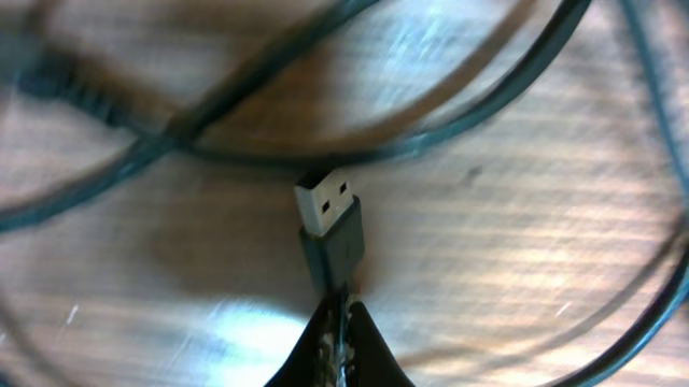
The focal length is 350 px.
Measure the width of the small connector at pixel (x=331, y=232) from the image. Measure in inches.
Approximately 0.6 inches.
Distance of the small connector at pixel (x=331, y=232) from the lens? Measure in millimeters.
81 millimeters or so.
